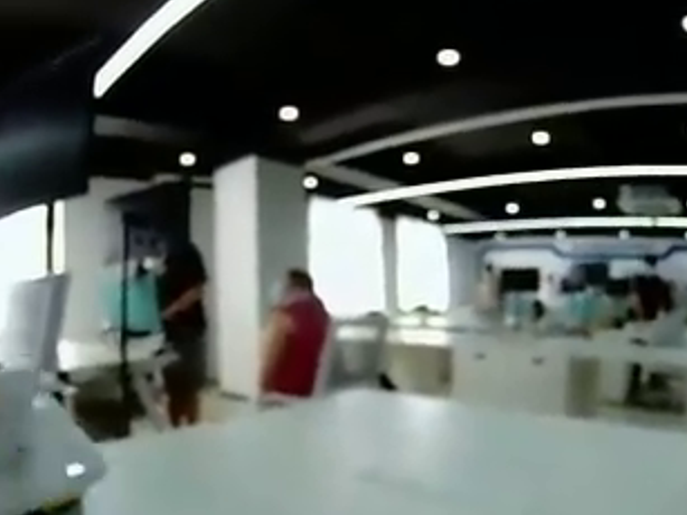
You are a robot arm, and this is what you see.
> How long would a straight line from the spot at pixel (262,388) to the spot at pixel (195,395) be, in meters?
0.913 meters
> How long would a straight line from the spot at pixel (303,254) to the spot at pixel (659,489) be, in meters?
4.211 meters
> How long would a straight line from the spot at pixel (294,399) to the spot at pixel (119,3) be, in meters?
2.276 meters
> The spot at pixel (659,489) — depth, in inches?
21.9 inches
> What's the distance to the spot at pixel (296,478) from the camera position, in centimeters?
67.6 centimeters
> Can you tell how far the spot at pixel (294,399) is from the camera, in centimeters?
190.0 centimeters
